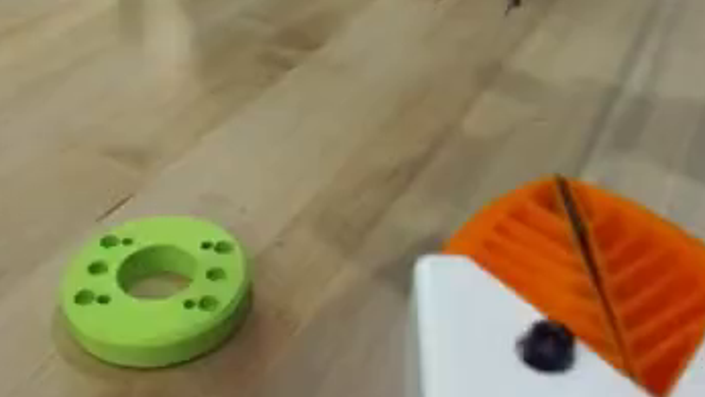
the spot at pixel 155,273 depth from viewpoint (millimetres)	390
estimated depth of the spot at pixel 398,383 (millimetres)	349
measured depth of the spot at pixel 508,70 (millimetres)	579
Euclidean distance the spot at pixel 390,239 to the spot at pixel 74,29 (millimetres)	340
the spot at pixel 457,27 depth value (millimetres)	630
